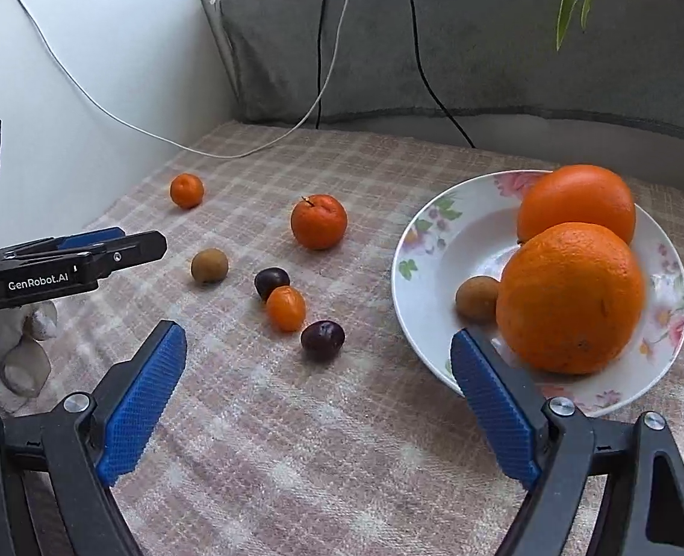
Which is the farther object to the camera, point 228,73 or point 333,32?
point 228,73

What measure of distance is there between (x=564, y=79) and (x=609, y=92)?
0.046 meters

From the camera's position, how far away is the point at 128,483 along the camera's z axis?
165mm

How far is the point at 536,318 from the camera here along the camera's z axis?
5.30 inches

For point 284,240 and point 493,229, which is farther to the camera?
point 284,240

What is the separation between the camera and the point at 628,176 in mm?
254

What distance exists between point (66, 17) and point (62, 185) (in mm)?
215

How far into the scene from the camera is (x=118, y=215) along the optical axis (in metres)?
0.390

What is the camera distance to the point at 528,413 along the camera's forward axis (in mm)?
73

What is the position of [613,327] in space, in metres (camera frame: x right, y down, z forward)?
(0.109, 0.024, 0.119)

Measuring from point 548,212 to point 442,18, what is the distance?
9.19 inches

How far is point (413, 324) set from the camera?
0.179 m

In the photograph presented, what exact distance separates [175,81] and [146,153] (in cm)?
11.3

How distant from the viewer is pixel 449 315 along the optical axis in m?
0.195

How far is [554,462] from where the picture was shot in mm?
58

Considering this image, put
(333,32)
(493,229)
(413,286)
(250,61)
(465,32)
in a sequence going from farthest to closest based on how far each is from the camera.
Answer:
1. (250,61)
2. (333,32)
3. (465,32)
4. (493,229)
5. (413,286)

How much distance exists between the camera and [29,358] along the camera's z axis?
168 millimetres

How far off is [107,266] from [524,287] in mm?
211

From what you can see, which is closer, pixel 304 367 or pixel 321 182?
pixel 304 367

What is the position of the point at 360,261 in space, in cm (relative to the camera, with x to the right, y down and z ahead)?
(1.3, -1.2, 26.0)

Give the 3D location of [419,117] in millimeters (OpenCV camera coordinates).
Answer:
(89, -174, 376)

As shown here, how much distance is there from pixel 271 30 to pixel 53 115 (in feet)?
0.981

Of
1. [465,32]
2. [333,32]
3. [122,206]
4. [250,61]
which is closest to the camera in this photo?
[465,32]
